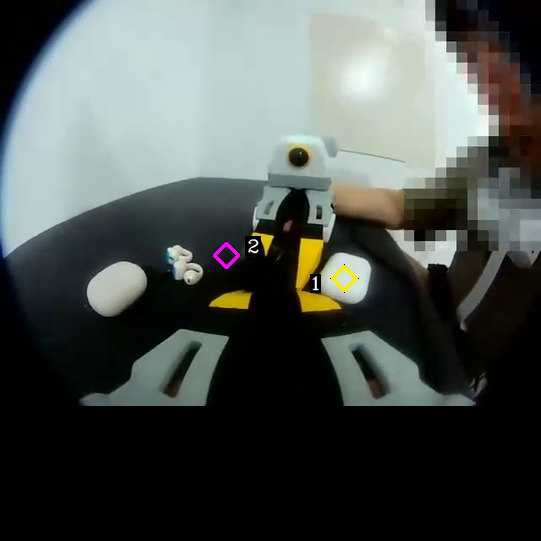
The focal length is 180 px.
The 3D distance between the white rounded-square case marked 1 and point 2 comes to 12.5 cm.
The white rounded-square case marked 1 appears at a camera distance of 13.1 cm.
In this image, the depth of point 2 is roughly 18.9 cm.
